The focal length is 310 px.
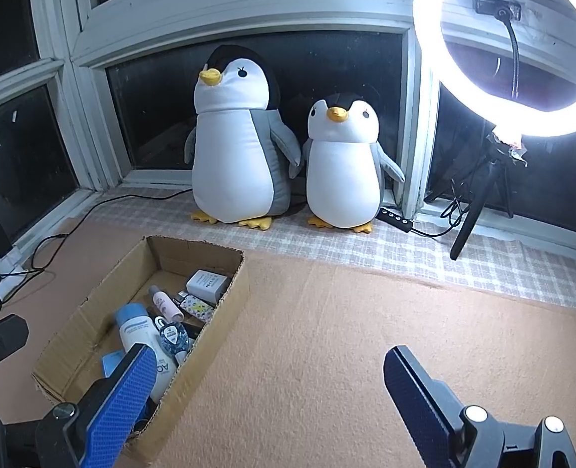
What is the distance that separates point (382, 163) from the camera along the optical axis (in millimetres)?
445

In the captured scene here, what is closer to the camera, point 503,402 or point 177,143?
point 503,402

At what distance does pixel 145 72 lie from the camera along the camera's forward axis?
0.561m

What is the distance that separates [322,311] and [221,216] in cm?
25.0

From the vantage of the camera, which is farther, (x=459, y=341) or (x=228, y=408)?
(x=459, y=341)

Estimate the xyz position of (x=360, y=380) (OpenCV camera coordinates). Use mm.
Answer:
(79, 152, 292)

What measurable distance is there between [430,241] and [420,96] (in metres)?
0.231

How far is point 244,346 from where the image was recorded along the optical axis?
33.4cm

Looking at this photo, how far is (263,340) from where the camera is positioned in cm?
34.1

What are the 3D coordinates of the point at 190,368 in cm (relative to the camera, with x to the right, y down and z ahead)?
(-9.2, 12.6, 26.2)

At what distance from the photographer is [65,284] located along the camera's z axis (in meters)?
0.430

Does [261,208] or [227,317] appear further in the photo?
[261,208]

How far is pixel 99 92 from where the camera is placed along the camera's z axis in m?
0.582

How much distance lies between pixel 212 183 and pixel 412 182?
331 millimetres

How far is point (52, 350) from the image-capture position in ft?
0.852

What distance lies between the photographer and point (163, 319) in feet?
1.134

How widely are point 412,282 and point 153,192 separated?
57.4cm

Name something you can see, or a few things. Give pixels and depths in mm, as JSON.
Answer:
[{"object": "box", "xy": [221, 312], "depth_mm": 313}]
